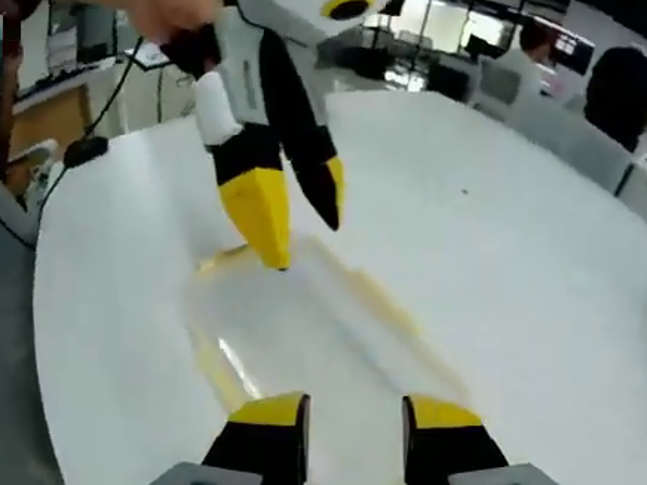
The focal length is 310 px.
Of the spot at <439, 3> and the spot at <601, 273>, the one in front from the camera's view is the spot at <601, 273>.
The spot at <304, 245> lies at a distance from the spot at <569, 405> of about 0.311 meters.
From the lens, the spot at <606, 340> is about 0.249 meters away.
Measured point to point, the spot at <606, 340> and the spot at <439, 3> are 5.649 meters apart.
